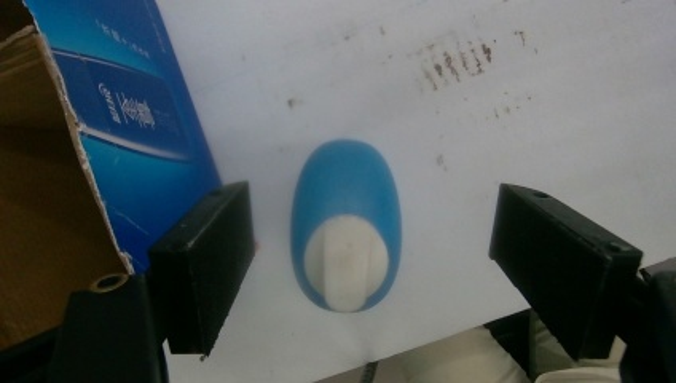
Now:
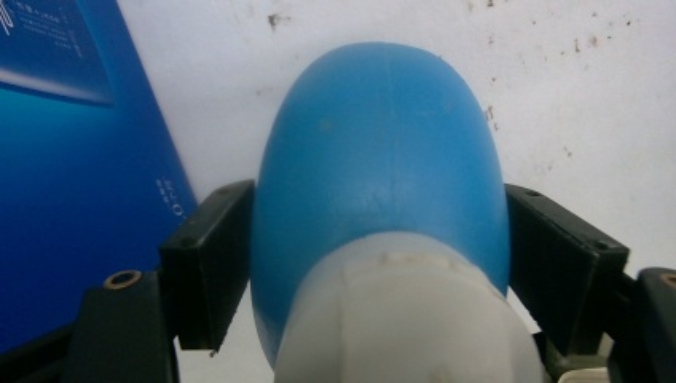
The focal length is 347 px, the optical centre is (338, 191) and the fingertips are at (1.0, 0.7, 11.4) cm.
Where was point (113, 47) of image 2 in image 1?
[190, 125]
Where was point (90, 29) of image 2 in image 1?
[180, 117]
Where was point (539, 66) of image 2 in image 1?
[472, 127]
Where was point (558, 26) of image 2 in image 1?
[482, 101]
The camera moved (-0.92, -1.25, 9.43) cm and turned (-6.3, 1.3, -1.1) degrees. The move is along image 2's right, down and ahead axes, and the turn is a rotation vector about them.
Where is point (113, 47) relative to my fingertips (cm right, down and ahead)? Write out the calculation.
In image 1: (190, 125)
Lens distortion: small
Corrected for the turn = (190, 125) rotated by (6.3, -1.3, 1.1) degrees = (178, 80)
Parallax in x = 178 - 113 = 65 px
Pixels from centre = 178 - 338 = -160 px
Depth = (focal length * move right - pixels from centre * move ahead) / parallax = (347 * (-0.92) - (-160) * 9.43) / 65 = (-319.24 - (-1508.8)) / 65 = 1189.56 / 65 = 18.3 cm
Right of the camera: about -12.0 cm
Down from the camera: about -7.7 cm
Offset = (right, down, depth) - fingertips = (-12.0, -7.7, 18.3) - (1.0, 0.7, 11.4) = (-13.0, -8.4, 6.9) cm
Between the fingers? no
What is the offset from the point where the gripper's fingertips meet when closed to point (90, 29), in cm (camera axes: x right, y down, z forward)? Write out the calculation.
In image 1: (180, 117)
Lens distortion: small
Corrected for the turn = (180, 117) rotated by (6.3, -1.3, 1.1) degrees = (167, 72)
Parallax in x = 167 - 90 = 77 px
Pixels from centre = 167 - 338 = -171 px
Depth = (focal length * move right - pixels from centre * move ahead) / parallax = (347 * (-0.92) - (-171) * 9.43) / 77 = (-319.24 - (-1612.53)) / 77 = 1293.29 / 77 = 16.8 cm
Right of the camera: about -12.2 cm
Down from the camera: about -7.9 cm
Offset = (right, down, depth) - fingertips = (-12.2, -7.9, 16.8) - (1.0, 0.7, 11.4) = (-13.2, -8.6, 5.4) cm
Between the fingers? no
